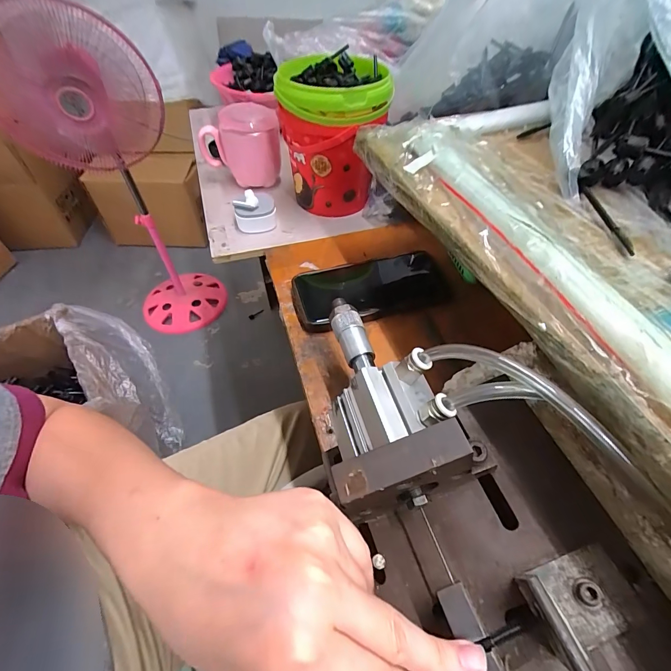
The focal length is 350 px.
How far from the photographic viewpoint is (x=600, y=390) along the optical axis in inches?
6.47

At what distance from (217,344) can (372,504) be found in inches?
45.08

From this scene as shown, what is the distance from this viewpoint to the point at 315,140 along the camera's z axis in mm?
400

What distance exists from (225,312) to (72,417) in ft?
3.59

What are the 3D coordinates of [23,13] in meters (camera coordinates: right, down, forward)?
(-0.607, -0.626, 0.689)

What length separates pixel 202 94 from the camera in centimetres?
134.1

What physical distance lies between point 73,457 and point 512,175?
372mm

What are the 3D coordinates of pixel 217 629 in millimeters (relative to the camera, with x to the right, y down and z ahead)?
(-43, 106, 128)

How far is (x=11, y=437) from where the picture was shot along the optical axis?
221 millimetres

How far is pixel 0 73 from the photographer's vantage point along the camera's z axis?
0.72m

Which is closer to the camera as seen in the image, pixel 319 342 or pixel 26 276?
pixel 319 342

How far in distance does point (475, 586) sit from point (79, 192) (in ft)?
6.11

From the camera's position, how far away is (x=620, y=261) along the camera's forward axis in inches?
8.57

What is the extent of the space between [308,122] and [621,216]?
0.31 metres

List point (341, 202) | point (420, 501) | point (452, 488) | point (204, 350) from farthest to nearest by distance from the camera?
point (204, 350) → point (341, 202) → point (452, 488) → point (420, 501)

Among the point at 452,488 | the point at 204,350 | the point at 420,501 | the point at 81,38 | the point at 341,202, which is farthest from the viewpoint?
the point at 204,350

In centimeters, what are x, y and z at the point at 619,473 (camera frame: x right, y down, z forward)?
(17.5, 8.6, 21.9)

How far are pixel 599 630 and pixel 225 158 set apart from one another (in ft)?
2.03

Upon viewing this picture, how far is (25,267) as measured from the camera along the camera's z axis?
148.9cm

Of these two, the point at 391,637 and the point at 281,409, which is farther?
the point at 281,409

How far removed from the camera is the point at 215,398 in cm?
113.2

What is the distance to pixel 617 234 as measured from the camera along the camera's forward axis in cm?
23.0

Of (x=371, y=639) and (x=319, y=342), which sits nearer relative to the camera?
(x=371, y=639)
